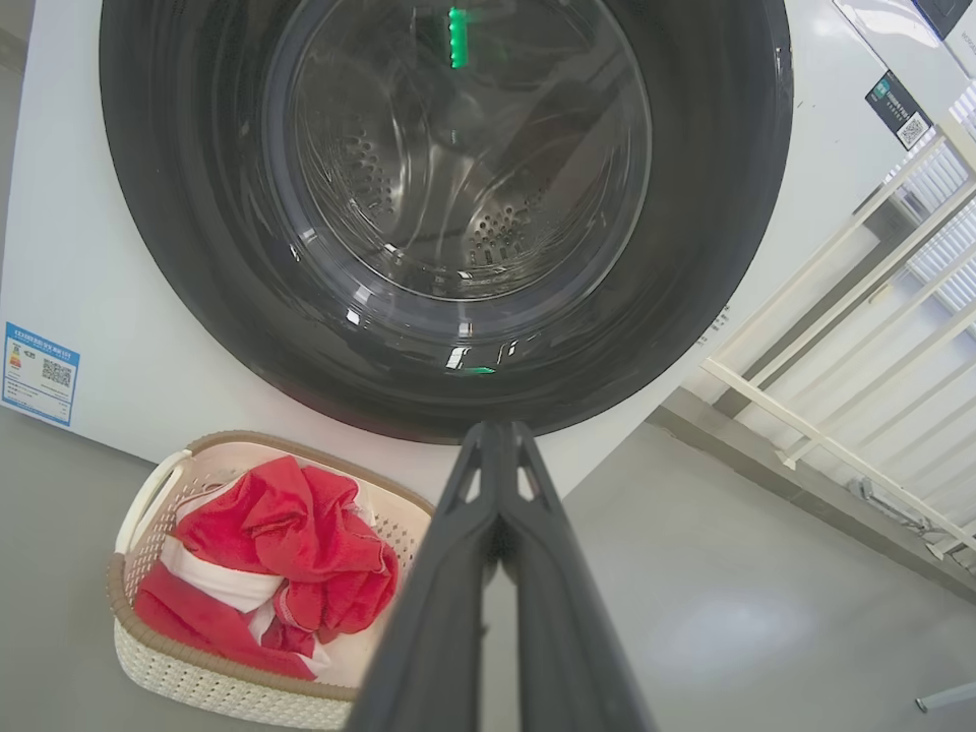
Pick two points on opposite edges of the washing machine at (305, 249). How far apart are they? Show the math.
Actual size ≈ 71.2 cm
Edge pixels: (5, 249), (815, 249)
Size in the image = 815 − 5 = 810 px
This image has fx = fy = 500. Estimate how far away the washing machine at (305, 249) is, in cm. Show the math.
Depth = focal length × actual size ÷ size in the image = 500 × 71.2 ÷ 810 = 44.0 cm
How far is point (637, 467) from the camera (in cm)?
137.2
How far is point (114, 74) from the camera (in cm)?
31.8
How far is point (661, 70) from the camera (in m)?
0.355
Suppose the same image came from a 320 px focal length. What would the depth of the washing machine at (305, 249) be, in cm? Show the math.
Depth = focal length × actual size ÷ size in the image = 320 × 71.2 ÷ 810 = 28.1 cm
